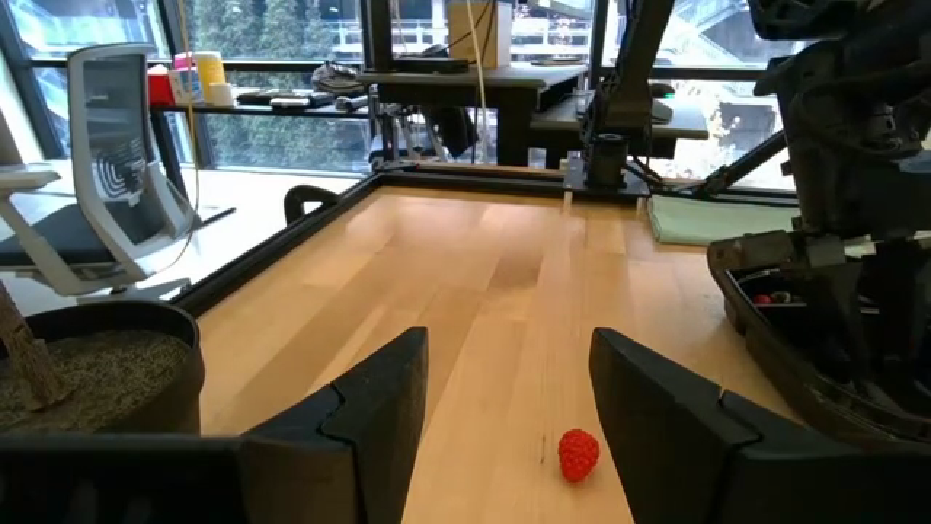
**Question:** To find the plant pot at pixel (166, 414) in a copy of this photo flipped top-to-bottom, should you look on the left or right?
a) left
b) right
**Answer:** a) left

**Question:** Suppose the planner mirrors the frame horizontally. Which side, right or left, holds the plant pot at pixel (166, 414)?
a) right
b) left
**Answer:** a) right

